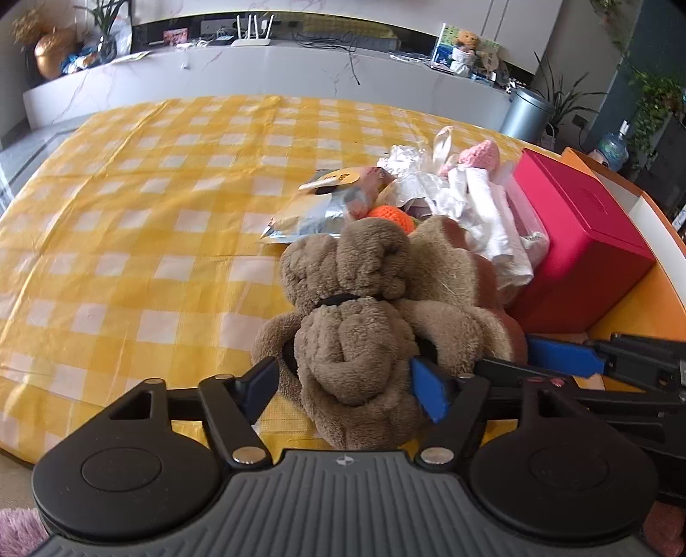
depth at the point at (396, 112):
19.8 in
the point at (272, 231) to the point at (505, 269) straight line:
6.8 in
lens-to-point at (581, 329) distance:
10.0 in
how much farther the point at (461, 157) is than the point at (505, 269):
3.8 in
